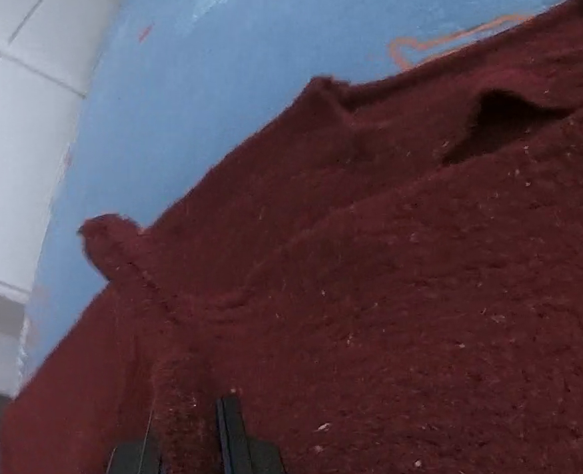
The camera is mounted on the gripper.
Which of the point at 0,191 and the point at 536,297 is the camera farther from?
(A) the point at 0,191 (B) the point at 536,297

(A) the point at 0,191

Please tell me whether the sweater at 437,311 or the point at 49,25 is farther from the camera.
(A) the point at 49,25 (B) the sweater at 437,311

(A) the point at 49,25

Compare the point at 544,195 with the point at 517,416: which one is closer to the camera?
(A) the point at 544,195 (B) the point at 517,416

(B) the point at 517,416

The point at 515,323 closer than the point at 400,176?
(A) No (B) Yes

(B) Yes

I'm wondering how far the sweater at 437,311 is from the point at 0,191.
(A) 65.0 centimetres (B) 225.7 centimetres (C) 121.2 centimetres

(C) 121.2 centimetres

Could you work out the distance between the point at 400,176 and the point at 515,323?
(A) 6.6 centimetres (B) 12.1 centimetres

(A) 6.6 centimetres

